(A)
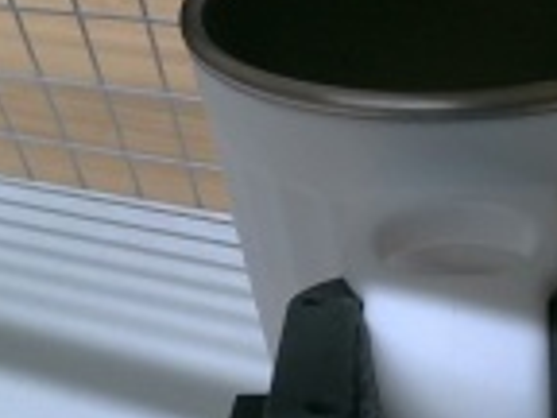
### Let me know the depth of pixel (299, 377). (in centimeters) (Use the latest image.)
7.4

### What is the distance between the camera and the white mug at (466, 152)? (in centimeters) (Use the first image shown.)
8.1

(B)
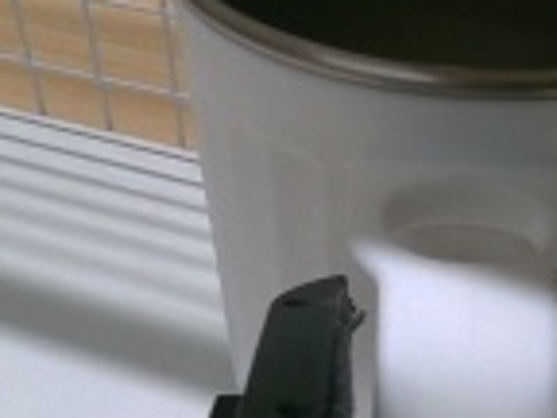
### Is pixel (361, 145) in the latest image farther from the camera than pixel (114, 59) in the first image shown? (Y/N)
N

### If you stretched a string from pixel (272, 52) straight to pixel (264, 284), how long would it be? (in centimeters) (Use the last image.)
3.7

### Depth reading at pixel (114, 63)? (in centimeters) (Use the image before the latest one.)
42.8

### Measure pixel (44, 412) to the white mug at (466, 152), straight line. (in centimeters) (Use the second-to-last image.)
18.7

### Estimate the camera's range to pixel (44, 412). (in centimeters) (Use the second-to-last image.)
23.7

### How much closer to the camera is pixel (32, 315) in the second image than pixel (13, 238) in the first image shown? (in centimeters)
9.0

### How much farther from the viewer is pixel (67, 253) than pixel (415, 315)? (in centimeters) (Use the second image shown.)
15.0

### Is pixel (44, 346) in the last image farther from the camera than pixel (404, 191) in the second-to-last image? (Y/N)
Y

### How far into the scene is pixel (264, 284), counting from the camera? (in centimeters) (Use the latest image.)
11.1

